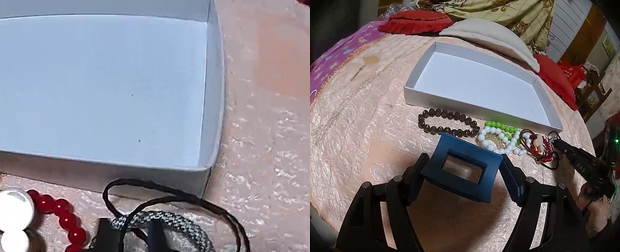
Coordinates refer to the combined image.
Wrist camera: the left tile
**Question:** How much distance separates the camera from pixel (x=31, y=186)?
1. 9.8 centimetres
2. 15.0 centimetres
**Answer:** 2

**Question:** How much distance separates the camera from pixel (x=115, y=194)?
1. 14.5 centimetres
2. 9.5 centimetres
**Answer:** 1

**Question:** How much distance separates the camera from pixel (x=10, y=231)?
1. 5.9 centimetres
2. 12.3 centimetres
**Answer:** 2

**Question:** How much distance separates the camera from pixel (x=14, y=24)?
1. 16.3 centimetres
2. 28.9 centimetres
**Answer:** 2

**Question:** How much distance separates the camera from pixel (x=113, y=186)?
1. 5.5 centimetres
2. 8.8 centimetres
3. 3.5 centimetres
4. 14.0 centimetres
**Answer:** 4

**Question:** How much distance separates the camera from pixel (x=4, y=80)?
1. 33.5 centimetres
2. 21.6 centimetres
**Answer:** 2

